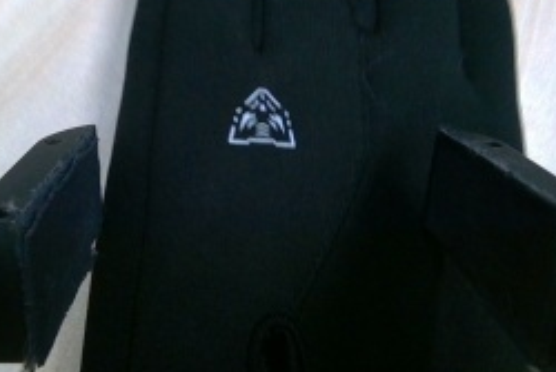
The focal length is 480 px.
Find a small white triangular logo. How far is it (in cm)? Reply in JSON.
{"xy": [259, 128], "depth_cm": 10.1}
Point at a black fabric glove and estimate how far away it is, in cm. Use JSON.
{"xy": [321, 43], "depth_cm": 11.6}
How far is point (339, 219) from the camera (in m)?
0.096
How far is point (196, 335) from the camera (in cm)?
8.7
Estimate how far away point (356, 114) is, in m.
0.107
